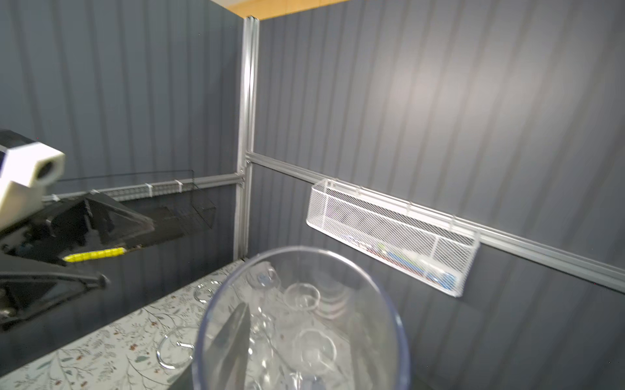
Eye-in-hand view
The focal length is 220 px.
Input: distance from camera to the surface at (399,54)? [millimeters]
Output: 546
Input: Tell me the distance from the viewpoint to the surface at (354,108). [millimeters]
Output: 640
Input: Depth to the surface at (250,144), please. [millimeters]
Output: 938
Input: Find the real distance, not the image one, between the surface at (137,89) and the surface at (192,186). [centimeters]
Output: 31.8
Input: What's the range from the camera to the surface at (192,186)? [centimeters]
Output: 79.5
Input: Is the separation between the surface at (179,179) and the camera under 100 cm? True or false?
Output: true
